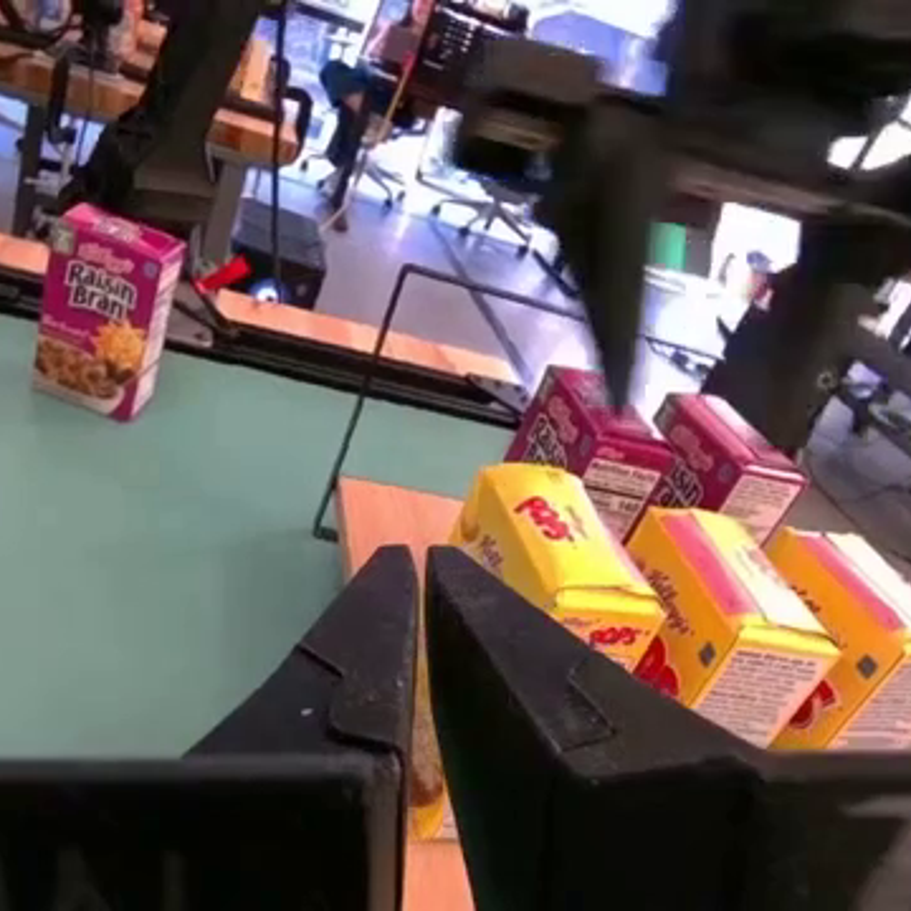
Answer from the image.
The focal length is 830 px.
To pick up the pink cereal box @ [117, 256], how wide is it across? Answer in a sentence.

Side to side, the width of the pink cereal box @ [117, 256] is about 78 millimeters.

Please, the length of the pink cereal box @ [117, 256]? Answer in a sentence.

The span of the pink cereal box @ [117, 256] along its longest direction is 125 millimeters.

